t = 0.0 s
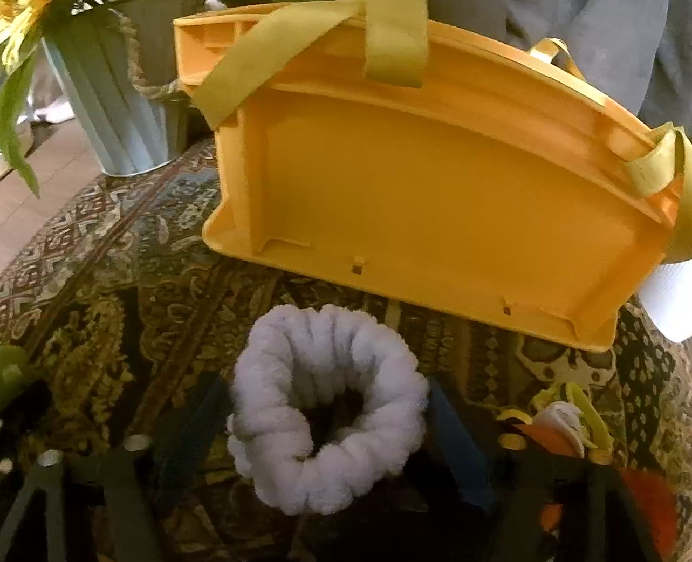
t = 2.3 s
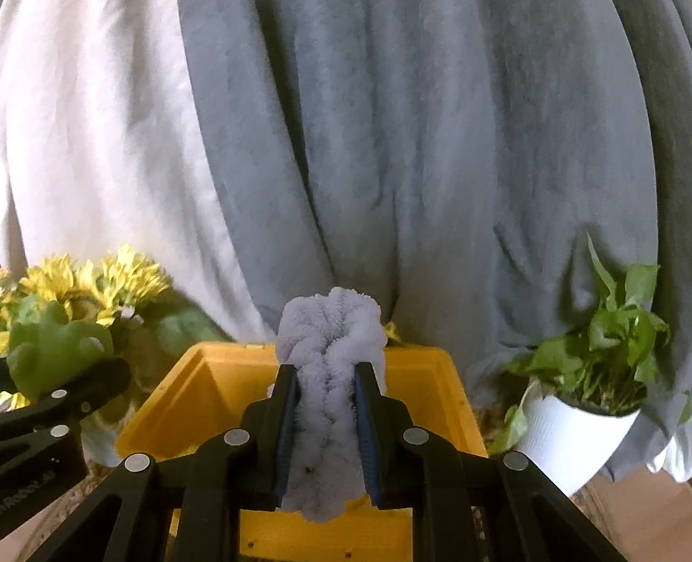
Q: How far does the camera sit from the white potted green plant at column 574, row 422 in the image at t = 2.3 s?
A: 22.5 cm
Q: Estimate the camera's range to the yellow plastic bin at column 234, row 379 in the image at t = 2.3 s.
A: 36.5 cm
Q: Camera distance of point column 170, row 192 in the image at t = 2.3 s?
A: 35.9 cm
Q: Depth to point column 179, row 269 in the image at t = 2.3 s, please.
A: 37.5 cm
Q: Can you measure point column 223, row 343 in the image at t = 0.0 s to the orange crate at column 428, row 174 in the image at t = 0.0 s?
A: 13.0 cm
